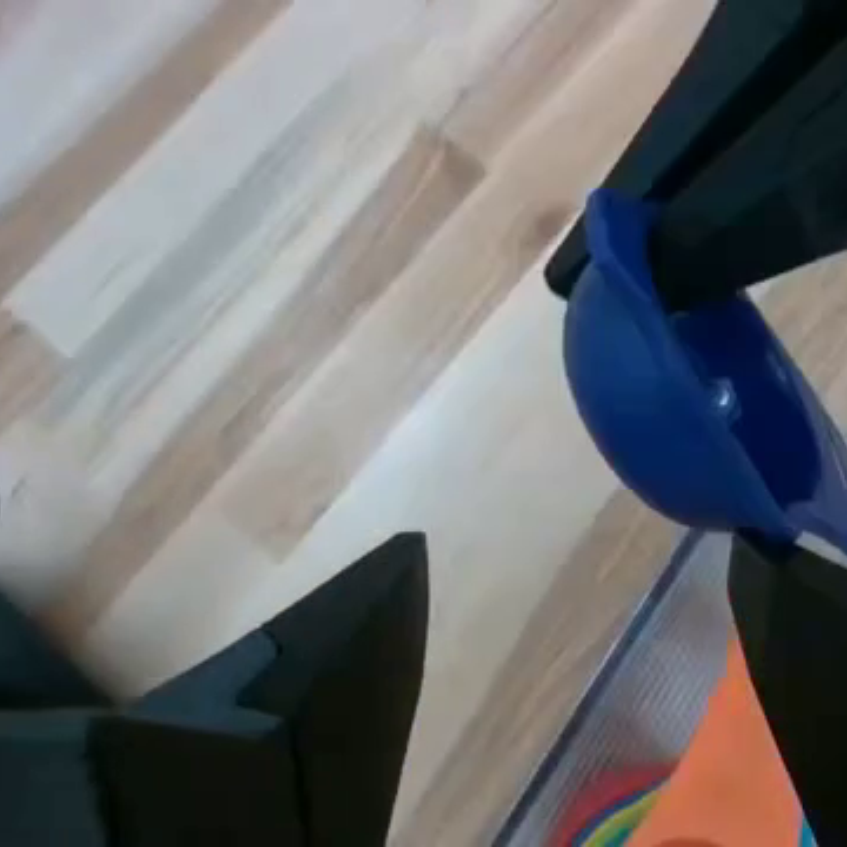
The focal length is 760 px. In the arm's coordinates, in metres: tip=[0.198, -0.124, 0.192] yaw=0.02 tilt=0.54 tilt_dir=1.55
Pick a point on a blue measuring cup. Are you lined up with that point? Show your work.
Blue measuring cup: at (695, 424)
Where the gripper would land: (522, 576)
Gap right in the picture: about 0.013 m
Gap up in the picture: about 0.017 m
Picture right, in the arm's axes = (cos(yaw), sin(yaw)) = (cos(0.02), sin(0.02)) = (1.000, 0.020)
Picture up, in the arm's axes = (-sin(yaw), cos(yaw)) = (-0.020, 1.000)
Move = gap right * picture right + gap up * picture up = 0.013 * (1.000, 0.020) + 0.017 * (-0.020, 1.000) = (0.013, 0.017) m
Goal = tip + move = (0.198, -0.124) + (0.013, 0.017) = (0.211, -0.107) m
Length of the move = sqrt(0.013^2 + 0.017^2) = 0.021 m
Lined up (within 0.02 m)? 0.021 >= 0.02, so no
